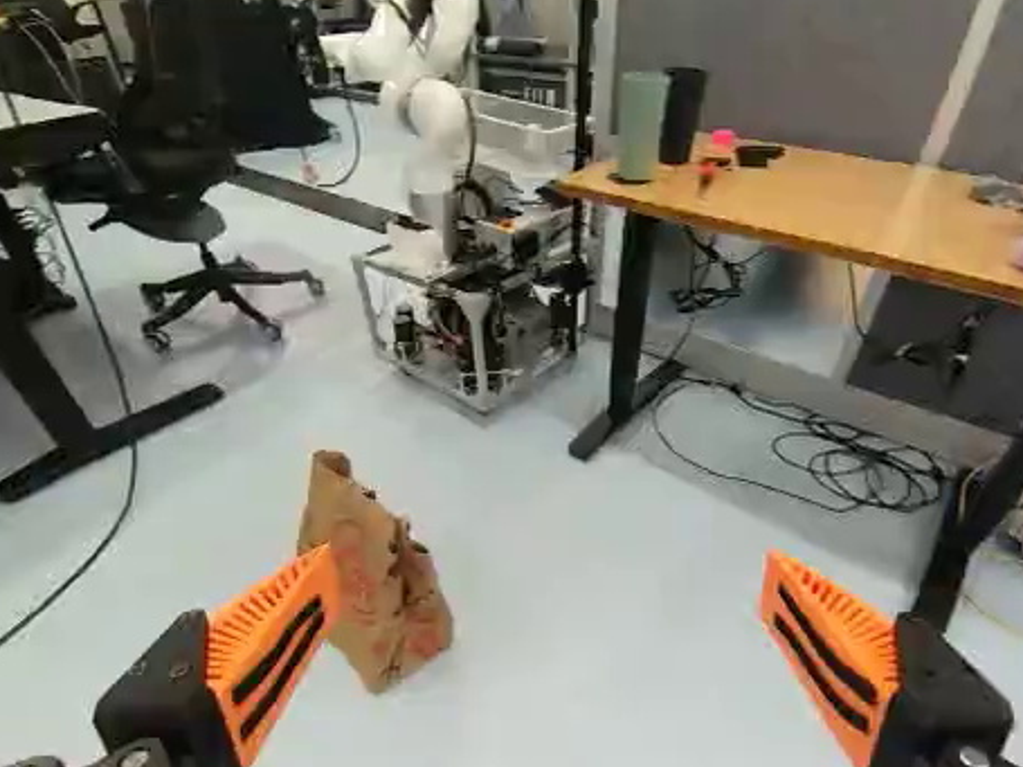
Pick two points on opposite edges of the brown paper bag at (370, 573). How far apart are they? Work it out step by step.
Actual span ~ 44.5 cm
Edge pixels: (325, 450), (408, 674)
Apparent span = sqrt((408 - 325)**2 + (674 - 450)**2) = 239 px
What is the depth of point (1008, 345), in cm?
122.6
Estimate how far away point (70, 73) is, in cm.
335.6
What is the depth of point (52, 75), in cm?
318.1
